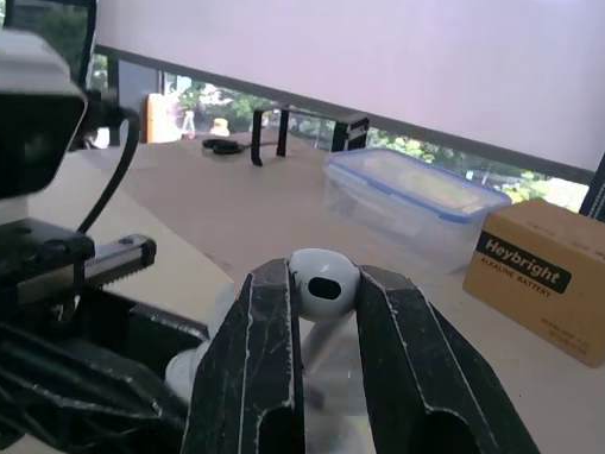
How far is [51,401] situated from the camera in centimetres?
10.3

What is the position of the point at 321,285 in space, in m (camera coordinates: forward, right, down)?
(0.092, 0.004, 0.012)

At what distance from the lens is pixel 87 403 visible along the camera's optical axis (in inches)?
4.01

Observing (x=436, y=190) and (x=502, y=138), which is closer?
(x=436, y=190)

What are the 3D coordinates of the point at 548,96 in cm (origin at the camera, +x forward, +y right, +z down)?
(69.9, 36.9, -19.6)

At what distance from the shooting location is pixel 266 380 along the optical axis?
0.061m

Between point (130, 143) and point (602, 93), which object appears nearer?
point (130, 143)

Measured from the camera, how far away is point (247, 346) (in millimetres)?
67

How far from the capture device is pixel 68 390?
10.5 centimetres

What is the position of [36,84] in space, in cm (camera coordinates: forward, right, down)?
(12.3, -7.2, -3.8)

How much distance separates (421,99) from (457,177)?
33.9cm

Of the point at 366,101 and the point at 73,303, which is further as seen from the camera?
the point at 366,101

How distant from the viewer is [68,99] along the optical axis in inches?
5.18

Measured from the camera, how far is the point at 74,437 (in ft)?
0.337

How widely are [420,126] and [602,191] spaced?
317 mm

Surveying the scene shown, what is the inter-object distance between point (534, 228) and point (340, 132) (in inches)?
12.15

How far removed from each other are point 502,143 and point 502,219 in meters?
0.403

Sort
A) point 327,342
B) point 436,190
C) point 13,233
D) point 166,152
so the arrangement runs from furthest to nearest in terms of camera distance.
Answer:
point 166,152, point 436,190, point 13,233, point 327,342

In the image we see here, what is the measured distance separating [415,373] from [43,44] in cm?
13.8

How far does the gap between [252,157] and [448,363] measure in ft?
2.111

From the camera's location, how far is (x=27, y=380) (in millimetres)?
108

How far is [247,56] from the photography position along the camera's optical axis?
1035mm

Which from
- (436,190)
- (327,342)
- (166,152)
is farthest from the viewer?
(166,152)
